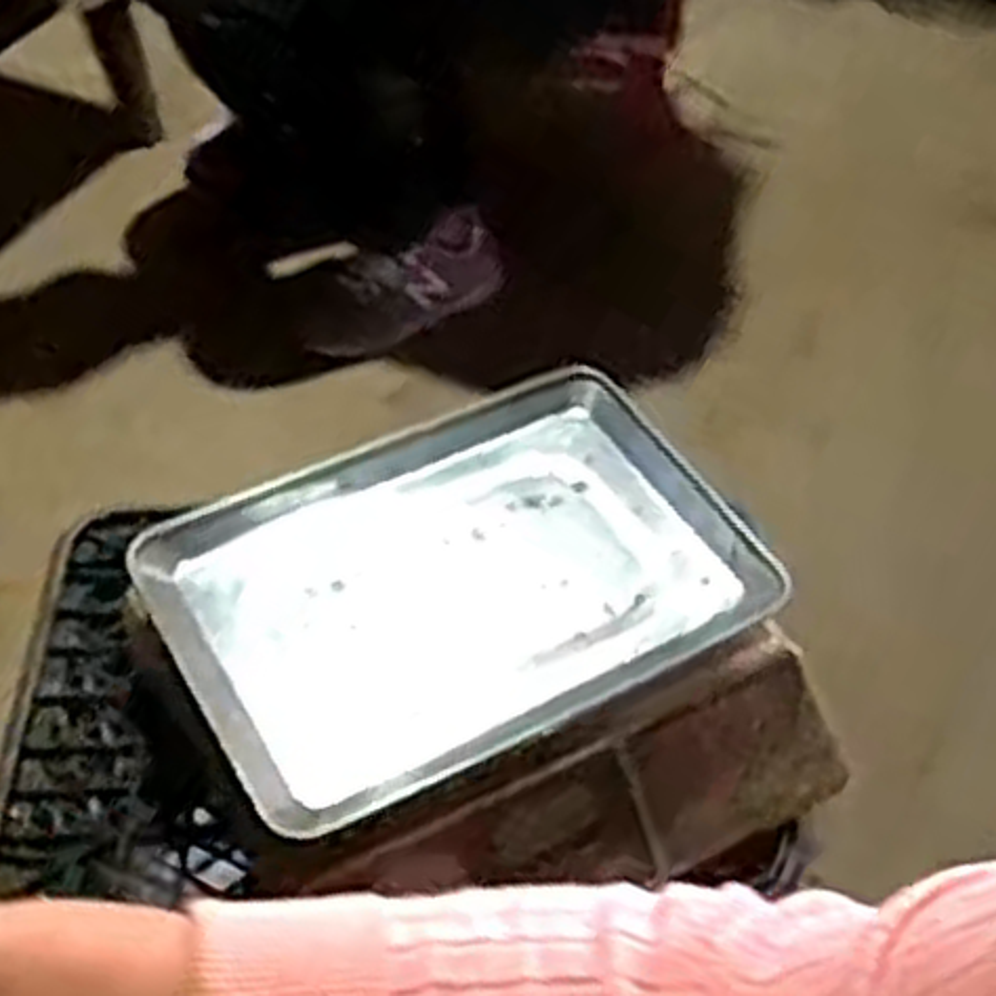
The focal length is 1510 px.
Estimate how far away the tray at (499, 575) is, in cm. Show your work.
Opposite edges: (212, 741), (729, 503)
Real size ≈ 33.1 cm
Size in the image = √((729 - 212)² + (741 - 503)²) = 569 px
Depth = focal length × real size / size in the image = 1510 × 33.1 / 569 = 87.8 cm
